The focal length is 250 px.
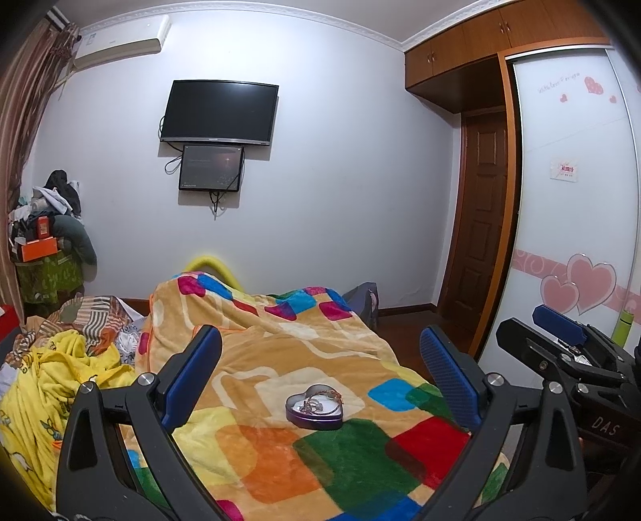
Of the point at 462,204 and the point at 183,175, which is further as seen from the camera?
the point at 462,204

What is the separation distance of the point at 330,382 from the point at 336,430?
0.448 ft

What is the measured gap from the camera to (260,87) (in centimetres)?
128.3

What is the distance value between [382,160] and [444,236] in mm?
1011

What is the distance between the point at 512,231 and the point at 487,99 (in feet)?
4.279

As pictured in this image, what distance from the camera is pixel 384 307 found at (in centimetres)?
215.3

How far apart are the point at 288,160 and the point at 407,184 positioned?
39.91 inches

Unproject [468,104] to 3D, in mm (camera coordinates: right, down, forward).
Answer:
(1325, -1388, 1592)

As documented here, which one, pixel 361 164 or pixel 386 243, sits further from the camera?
pixel 386 243

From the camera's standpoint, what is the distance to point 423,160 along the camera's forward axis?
1.917 m

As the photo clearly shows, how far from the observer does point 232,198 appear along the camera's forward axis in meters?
1.493

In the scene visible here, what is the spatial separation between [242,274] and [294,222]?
0.511 m

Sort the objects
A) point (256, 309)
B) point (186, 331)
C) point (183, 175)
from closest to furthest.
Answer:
1. point (186, 331)
2. point (256, 309)
3. point (183, 175)

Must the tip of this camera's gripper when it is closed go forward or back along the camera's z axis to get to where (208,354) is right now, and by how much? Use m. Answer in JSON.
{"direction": "back", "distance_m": 0.035}

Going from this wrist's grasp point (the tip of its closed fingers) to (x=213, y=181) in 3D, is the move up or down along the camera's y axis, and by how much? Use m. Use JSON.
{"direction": "up", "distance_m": 0.507}

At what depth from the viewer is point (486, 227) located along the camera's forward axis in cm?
172.7

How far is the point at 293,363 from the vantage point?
1.676 feet

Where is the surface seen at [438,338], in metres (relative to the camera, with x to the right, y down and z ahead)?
(0.066, 0.045, 0.123)

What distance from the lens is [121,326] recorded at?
2.287ft

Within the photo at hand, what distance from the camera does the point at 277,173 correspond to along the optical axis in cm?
155.3

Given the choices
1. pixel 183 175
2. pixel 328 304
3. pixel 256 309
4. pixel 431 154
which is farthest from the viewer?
pixel 431 154

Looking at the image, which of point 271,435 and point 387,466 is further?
point 271,435

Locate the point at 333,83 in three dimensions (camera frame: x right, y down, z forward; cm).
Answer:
(8.7, -130.0, 149.7)

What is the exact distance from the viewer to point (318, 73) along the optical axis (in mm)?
1441

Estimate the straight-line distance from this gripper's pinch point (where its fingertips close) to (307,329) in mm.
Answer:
757

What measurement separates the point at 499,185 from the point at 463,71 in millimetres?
964

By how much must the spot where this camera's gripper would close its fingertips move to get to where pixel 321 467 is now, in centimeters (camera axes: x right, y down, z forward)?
(0.0, 26.2, 12.6)
